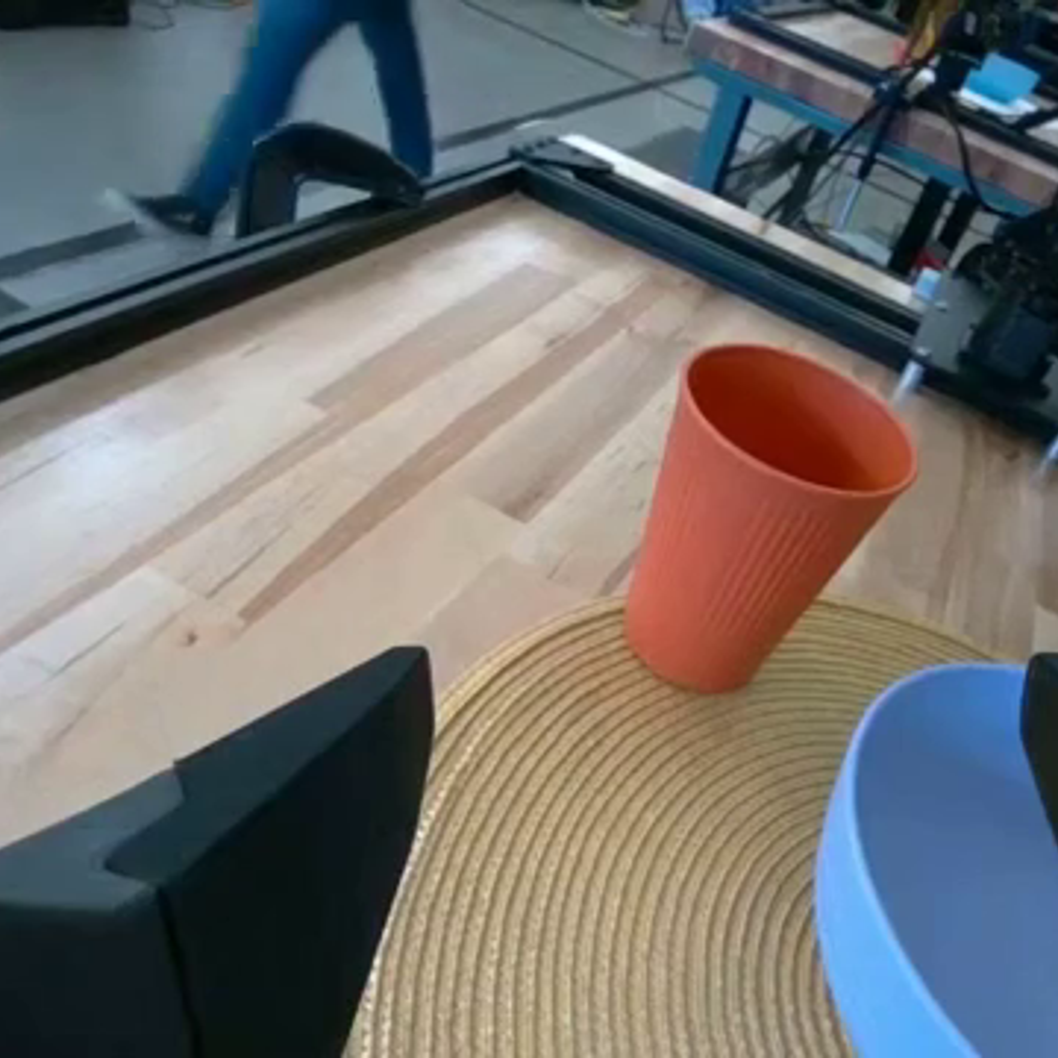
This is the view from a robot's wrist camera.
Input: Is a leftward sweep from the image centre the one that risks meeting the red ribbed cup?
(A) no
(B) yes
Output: (A)
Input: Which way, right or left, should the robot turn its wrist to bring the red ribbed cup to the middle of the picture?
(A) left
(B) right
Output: (B)
